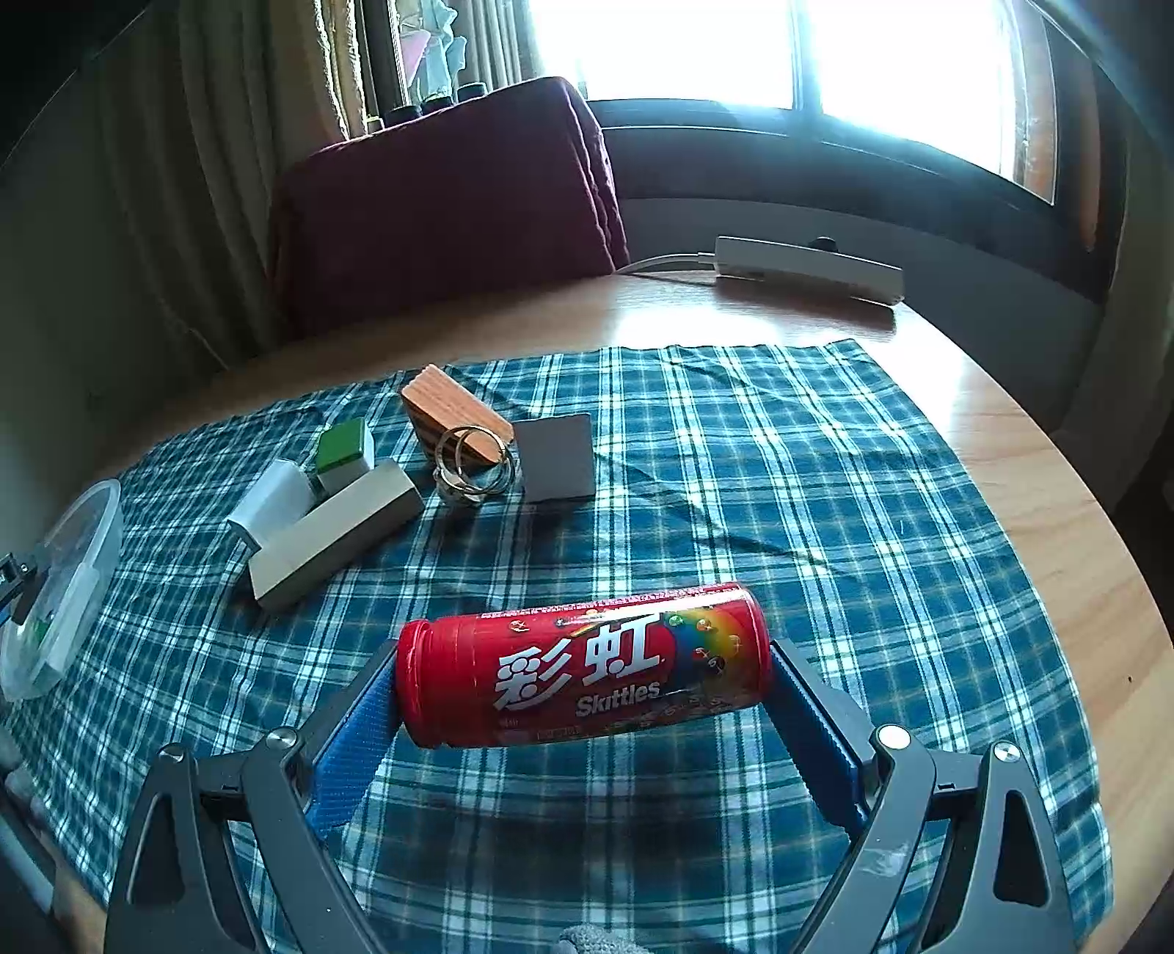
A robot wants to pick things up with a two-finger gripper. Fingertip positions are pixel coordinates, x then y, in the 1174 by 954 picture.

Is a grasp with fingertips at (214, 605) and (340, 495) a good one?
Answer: No

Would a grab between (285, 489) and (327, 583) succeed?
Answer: Yes

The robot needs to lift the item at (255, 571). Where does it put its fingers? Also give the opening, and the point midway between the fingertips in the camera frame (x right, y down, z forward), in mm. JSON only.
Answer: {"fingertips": [[233, 571], [317, 473]], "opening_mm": 73, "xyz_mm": [-165, 3, 195]}

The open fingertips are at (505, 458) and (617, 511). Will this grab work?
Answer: Yes

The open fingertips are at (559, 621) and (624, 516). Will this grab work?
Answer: No

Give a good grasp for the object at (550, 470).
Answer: [[501, 483], [621, 478]]

